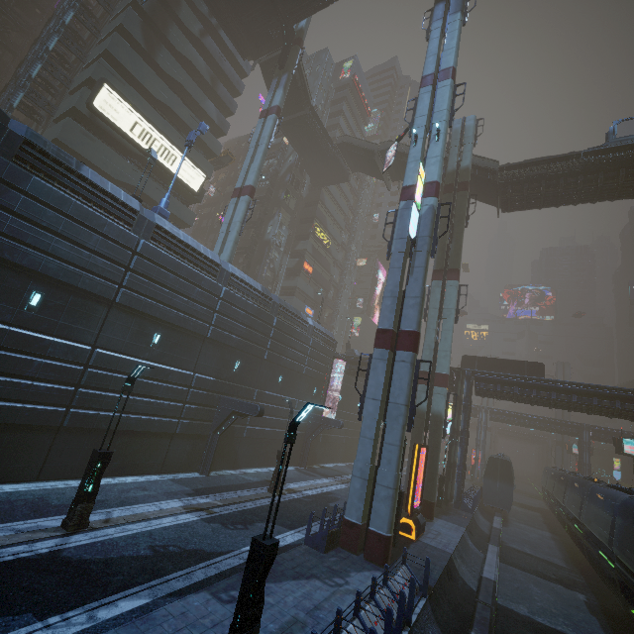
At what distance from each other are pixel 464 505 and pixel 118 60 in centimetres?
4718

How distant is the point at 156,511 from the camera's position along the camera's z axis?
13312 millimetres

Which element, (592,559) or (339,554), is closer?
(339,554)

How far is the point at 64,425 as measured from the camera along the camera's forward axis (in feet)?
46.5

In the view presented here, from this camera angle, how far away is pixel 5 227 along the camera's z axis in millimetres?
12219

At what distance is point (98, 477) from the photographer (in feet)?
36.8

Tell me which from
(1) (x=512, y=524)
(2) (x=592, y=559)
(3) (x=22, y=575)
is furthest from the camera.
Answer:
(1) (x=512, y=524)

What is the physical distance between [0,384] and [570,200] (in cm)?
4067

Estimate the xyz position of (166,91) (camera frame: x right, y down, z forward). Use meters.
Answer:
(-13.99, -21.01, 29.55)

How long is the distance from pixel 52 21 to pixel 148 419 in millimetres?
39498

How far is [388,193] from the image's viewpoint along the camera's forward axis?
7762 cm

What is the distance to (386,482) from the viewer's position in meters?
13.9

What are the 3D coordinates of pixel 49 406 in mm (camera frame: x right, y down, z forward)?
(-11577, 3873, 13695)

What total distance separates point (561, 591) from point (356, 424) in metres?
24.9

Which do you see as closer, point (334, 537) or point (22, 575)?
point (22, 575)

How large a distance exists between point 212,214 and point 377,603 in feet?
171

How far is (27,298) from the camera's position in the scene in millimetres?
13023

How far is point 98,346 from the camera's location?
15539mm

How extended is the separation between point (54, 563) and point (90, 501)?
2.25 meters

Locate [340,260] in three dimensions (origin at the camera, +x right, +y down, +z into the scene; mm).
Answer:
(4551, -11135, 61969)

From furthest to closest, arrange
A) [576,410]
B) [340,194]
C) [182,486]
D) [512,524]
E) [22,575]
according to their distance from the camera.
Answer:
[340,194]
[512,524]
[576,410]
[182,486]
[22,575]

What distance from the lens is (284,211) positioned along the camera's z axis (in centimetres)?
4447

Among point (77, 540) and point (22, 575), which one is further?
point (77, 540)
